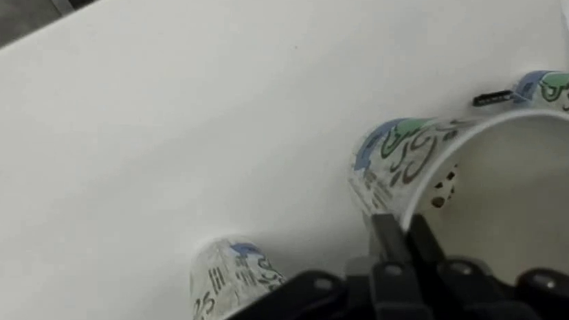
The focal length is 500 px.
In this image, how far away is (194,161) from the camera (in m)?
0.366

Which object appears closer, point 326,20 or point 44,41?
point 44,41

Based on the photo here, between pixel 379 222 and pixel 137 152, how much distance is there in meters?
0.234

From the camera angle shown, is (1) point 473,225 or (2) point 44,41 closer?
(1) point 473,225

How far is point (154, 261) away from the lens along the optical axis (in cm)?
38.3

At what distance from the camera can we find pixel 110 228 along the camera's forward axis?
36.3 cm

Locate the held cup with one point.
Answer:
(400, 154)

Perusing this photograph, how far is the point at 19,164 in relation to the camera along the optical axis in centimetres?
33.2

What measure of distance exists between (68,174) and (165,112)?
0.250 ft

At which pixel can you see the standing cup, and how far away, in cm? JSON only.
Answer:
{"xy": [230, 281], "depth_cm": 32.2}

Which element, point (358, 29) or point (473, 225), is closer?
point (473, 225)

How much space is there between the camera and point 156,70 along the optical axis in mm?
338

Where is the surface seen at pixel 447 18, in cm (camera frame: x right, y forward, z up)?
(12.7, 39.1, 10.9)

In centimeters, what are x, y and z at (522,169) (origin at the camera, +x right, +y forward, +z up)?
(10.2, 21.2, -0.4)

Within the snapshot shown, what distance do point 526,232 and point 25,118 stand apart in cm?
29.4

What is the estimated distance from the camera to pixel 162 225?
37.4 cm

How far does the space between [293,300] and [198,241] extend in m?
0.286

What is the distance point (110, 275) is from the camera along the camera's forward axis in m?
0.375

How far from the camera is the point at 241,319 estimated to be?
10.6cm
